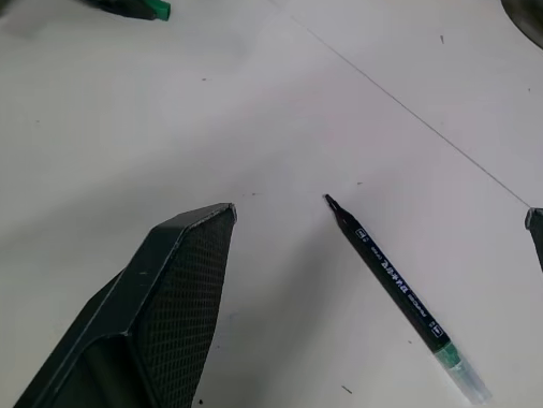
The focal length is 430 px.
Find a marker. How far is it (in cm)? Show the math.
Position in the image: (394, 289)
Edges: (327, 194), (483, 402)
Size in the image = √((483 − 327)² + (402 − 194)²) = 260 px
True size ≈ 13.9 cm
Depth = focal length × true size / size in the image = 430 × 13.9 / 260 = 23.0 cm
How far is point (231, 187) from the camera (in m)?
0.240
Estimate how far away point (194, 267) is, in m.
0.077
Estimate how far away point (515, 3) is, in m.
0.478
